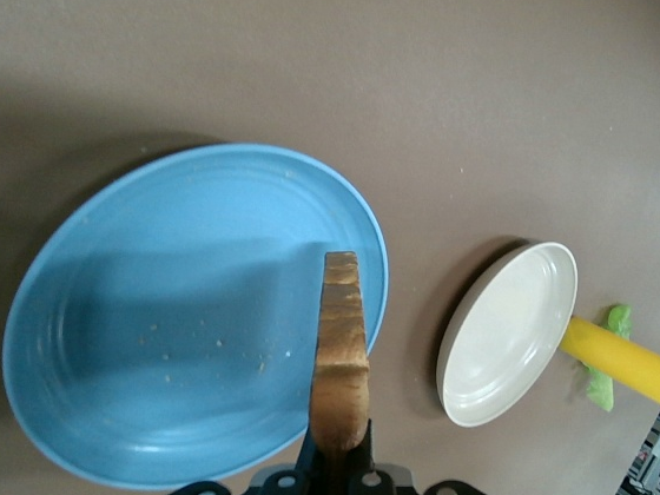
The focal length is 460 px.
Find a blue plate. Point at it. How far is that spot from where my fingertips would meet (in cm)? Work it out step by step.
Where the fingertips would meet: pixel (339, 445), depth ≈ 16.4 cm
Blue plate: pixel (160, 331), depth ≈ 23.9 cm
Ahead = object depth - fingertip depth = 23.9 - 16.4 = 7.5 cm
Right of the fingertips ≈ -9.9 cm
Down from the fingertips ≈ -3.1 cm
Distance = √(ahead² + right² + down²) = √(7.5² + (-9.9)² + (-3.1)²) = 12.8 cm
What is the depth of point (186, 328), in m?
0.248
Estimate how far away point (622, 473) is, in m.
1.272
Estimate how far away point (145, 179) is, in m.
0.195
